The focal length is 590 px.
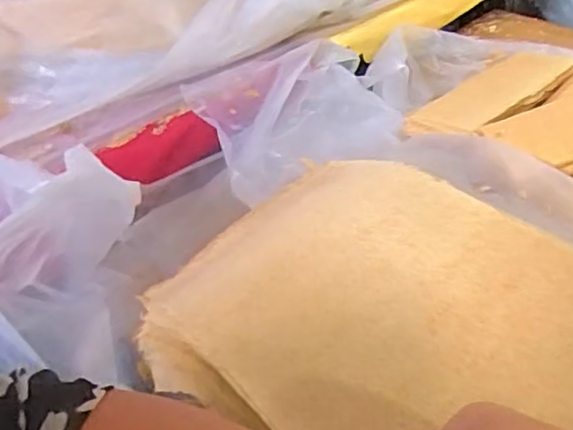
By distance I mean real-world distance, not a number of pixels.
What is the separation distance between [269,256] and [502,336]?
0.229 m

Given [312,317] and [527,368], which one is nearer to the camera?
[527,368]

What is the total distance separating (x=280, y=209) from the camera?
0.668m

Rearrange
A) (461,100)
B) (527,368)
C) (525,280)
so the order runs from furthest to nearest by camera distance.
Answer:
(461,100)
(525,280)
(527,368)

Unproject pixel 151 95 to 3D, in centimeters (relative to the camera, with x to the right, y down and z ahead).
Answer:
(-18.0, -17.2, 89.0)

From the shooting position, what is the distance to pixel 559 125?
68.4cm

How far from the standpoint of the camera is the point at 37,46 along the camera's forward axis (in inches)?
40.73

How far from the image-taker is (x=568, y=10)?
1.377 m

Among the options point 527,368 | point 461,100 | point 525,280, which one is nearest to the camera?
point 527,368

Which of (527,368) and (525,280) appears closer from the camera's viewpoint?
(527,368)

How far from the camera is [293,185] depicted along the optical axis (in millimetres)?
720

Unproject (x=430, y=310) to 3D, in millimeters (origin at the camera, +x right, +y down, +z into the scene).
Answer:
(115, 75, 454)

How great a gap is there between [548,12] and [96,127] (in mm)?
1122

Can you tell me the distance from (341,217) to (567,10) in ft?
3.859

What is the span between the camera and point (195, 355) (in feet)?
1.638

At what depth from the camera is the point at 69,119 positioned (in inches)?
34.20

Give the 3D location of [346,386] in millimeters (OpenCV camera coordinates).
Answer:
(46, 121, 427)

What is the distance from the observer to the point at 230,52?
882 millimetres

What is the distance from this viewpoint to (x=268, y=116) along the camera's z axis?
0.802 metres

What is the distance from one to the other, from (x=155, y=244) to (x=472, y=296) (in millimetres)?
441

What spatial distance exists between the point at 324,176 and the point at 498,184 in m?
0.209

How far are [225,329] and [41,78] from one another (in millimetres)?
635
